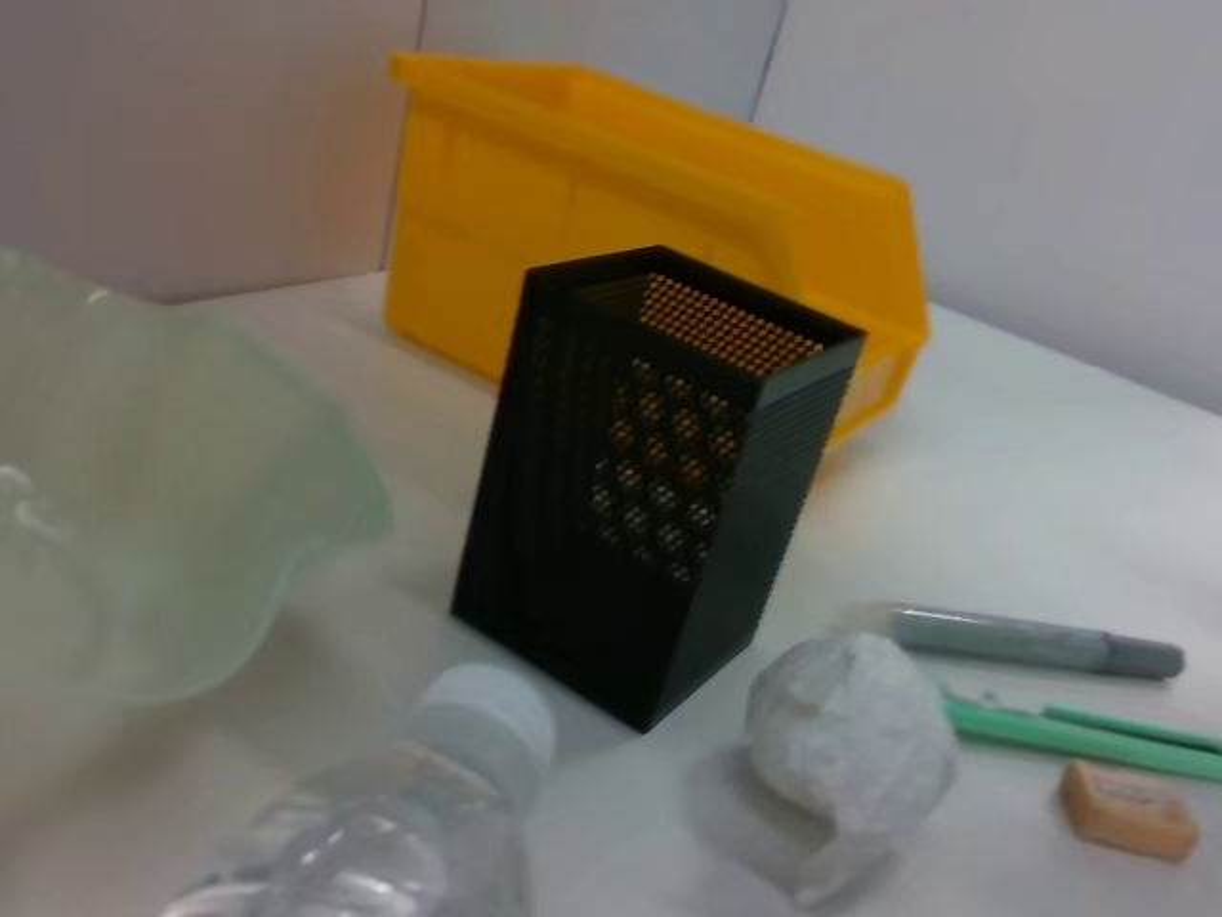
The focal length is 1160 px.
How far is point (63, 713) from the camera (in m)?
0.274
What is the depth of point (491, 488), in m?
0.323
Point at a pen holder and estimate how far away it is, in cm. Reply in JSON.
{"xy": [659, 480], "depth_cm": 29.5}
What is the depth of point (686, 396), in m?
0.283
